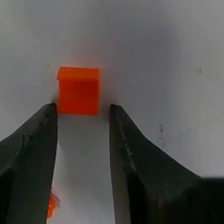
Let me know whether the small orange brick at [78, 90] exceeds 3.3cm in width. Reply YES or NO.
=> NO
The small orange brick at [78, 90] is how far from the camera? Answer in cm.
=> 14.2
